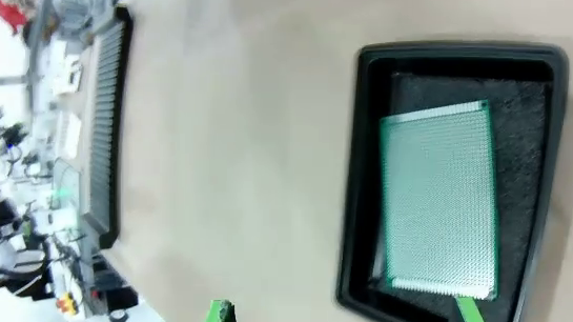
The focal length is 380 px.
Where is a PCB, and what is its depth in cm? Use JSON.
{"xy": [441, 199], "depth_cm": 23.8}
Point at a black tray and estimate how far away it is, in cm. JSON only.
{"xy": [353, 203], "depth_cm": 26.0}
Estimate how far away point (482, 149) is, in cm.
21.7
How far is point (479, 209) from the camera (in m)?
0.220
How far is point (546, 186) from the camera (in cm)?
17.7
